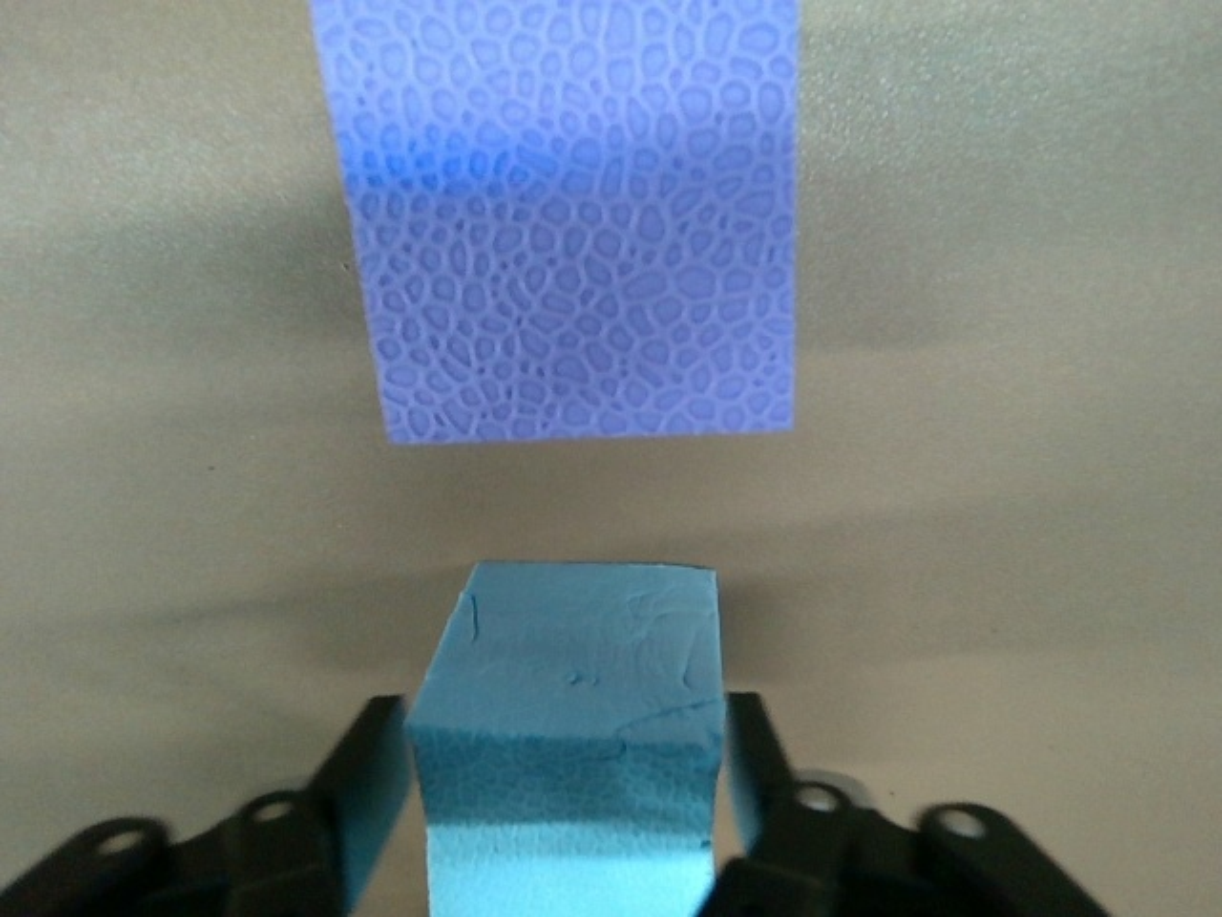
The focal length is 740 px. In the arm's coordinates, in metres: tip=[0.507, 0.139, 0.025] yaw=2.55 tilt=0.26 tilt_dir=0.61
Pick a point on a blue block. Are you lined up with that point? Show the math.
Blue block: at (566, 717)
Going straight down, the gripper lands at: (567, 730)
Gap right in the image ≈ 0.004 m
Gap up in the image ≈ 0.019 m
Image right, in the arm's axes = (cos(yaw), sin(yaw)) = (cos(2.55), sin(2.55)) = (-0.830, 0.558)
Image up, in the arm's axes = (-sin(yaw), cos(yaw)) = (-0.558, -0.830)
Move = gap right · image right + gap up · image up = 0.004 · (-0.830, 0.558) + 0.019 · (-0.558, -0.830) = (-0.014, -0.014) m
Target = tip + move = (0.507, 0.139) + (-0.014, -0.014) = (0.493, 0.125) m
Length of the move = √((-0.014)² + (-0.014)²) = 0.01980 m
Lined up (within 0.02 m)? 0.01980 < 0.02, so yes
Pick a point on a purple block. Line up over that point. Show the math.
Purple block: at (566, 170)
Going straight down, the gripper lands at: (567, 730)
Gap right in the image ≈ 0.009 m
Gap up in the image ≈ 0.116 m
Image right, in the arm's axes = (cos(yaw), sin(yaw)) = (cos(2.55), sin(2.55)) = (-0.830, 0.558)
Image up, in the arm's axes = (-sin(yaw), cos(yaw)) = (-0.558, -0.830)
Move = gap right · image right + gap up · image up = 0.009 · (-0.830, 0.558) + 0.116 · (-0.558, -0.830) = (-0.072, -0.091) m
Target = tip + move = (0.507, 0.139) + (-0.072, -0.091) = (0.435, 0.048) m
Length of the move = √((-0.072)² + (-0.091)²) = 0.116 m
Lined up to begin with (within 0.02 m)? 0.116 ≥ 0.02, so no
